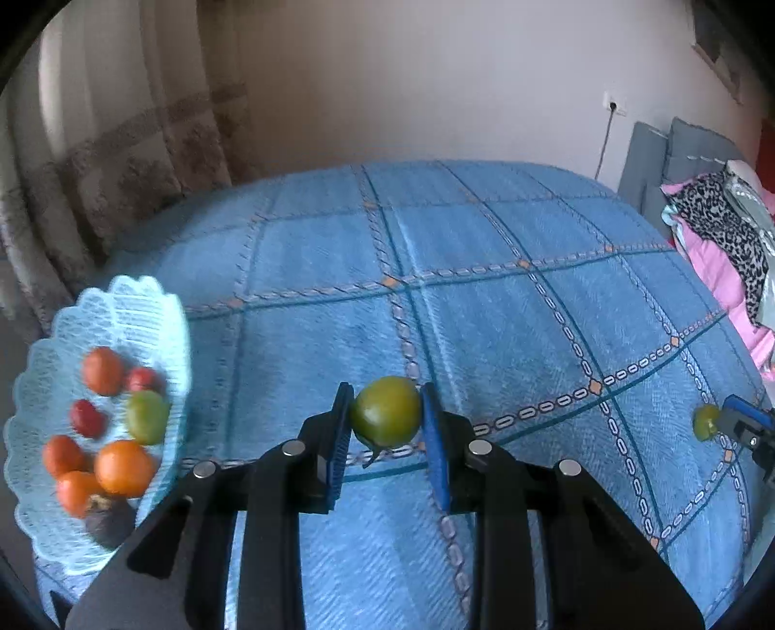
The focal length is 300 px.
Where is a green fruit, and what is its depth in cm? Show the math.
Pixel: (386, 411)
Edges: (375, 380), (398, 448)
Apparent size = sqrt((398 - 375)**2 + (448 - 380)**2) = 72 px
Actual size ~ 2.8 cm
Depth = focal length * actual size / apparent size = 300 * 2.8 / 72 = 11.7 cm
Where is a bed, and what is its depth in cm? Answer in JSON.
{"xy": [485, 301], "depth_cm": 22.4}
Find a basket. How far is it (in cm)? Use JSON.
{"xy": [146, 301], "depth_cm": 16.7}
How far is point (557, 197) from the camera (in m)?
0.345
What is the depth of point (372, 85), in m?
0.782
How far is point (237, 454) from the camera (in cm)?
14.3
